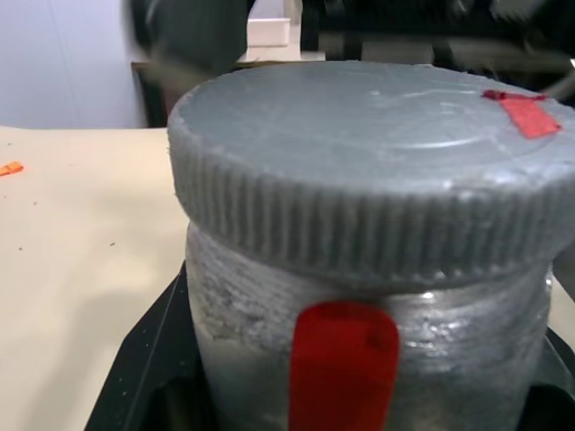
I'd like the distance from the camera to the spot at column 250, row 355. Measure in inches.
2.2

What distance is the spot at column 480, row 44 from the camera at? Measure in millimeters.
105

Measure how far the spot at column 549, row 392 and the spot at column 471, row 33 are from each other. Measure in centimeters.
8.4

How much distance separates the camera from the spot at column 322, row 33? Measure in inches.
4.7

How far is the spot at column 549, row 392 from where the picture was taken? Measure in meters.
0.059

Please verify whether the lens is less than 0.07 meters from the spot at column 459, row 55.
No.

